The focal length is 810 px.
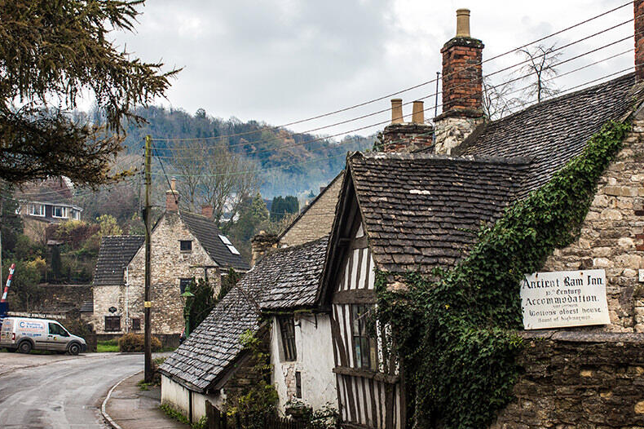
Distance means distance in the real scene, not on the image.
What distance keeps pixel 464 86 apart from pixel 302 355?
25.8 ft

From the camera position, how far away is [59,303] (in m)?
64.1

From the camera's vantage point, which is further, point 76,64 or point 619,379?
point 76,64

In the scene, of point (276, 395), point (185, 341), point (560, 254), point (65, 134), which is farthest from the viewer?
point (185, 341)

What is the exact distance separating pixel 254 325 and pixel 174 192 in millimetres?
36351

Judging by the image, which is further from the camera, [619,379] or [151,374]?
[151,374]

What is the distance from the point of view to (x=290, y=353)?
1761 centimetres

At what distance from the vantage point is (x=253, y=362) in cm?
1864

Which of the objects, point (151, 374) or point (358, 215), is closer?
point (358, 215)

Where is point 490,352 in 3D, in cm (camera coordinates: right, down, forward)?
(212, 174, 1014)

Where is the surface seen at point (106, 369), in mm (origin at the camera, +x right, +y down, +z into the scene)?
(-9970, 7167, 38692)

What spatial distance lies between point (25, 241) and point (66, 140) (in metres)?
60.5

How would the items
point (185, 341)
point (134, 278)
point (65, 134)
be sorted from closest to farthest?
point (65, 134) < point (185, 341) < point (134, 278)

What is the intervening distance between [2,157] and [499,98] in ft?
75.6

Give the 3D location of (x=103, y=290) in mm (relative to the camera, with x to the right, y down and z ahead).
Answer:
(-14798, 5184, 56705)

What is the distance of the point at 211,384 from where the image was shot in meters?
18.4

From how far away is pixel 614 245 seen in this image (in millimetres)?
12826

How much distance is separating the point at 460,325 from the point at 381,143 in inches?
902

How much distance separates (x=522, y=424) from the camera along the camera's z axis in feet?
32.6

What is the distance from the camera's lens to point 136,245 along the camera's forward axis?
58.6 meters

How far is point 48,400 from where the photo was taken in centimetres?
2796

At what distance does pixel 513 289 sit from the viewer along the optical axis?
488 inches

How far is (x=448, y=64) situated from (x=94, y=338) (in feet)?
129
